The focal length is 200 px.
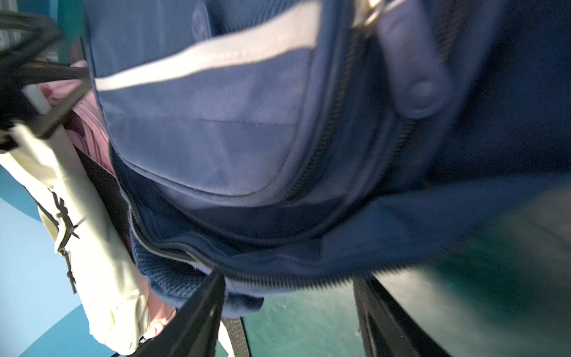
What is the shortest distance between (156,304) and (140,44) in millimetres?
297

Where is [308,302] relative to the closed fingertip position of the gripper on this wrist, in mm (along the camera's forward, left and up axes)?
(55, -17, -41)

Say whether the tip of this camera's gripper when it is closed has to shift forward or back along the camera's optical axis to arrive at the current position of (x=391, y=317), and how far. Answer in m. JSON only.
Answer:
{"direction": "back", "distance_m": 0.033}

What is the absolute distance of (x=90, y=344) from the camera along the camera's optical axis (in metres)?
0.548

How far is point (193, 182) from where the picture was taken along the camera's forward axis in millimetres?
101

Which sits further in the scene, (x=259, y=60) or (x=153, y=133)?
(x=153, y=133)

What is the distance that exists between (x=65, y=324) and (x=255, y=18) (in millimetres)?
835

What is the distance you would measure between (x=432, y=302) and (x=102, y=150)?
15.58 inches

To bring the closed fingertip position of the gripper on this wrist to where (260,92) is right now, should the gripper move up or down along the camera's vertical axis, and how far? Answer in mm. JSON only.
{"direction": "up", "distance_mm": 76}

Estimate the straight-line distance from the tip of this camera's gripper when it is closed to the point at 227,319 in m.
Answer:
0.174

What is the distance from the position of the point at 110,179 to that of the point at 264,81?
298 millimetres

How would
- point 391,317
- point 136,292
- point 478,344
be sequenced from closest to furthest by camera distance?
point 391,317 < point 478,344 < point 136,292

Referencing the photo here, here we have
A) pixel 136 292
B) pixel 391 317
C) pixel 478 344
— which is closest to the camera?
pixel 391 317

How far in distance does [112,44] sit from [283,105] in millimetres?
156

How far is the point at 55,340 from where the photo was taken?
0.507m

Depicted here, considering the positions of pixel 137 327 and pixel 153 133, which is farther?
pixel 137 327

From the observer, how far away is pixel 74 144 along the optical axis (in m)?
0.283

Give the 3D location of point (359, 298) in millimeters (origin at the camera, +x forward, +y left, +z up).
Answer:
(86, -32, -50)

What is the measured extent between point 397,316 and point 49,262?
80.4 centimetres

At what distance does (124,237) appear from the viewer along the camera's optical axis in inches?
10.09

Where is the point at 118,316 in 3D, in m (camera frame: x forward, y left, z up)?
(0.233, 0.194, -0.156)

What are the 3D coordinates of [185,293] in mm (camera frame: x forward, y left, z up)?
(127, 63, -72)

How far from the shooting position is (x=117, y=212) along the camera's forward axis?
0.258m

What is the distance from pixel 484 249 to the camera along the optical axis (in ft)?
0.278

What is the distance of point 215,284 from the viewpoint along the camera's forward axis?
0.087 m

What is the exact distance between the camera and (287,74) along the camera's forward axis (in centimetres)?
6.2

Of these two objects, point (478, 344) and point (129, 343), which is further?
point (129, 343)
